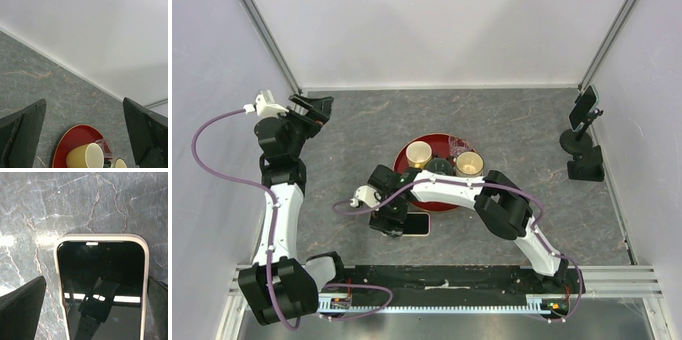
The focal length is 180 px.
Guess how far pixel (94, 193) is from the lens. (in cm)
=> Depth: 13.2 centimeters.
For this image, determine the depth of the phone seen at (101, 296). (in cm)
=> Around 15.5 centimeters.
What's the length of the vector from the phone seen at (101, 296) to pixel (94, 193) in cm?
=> Roughly 8.5 centimeters in a straight line.
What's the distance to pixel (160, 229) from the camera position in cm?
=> 13.0 centimeters from the camera.
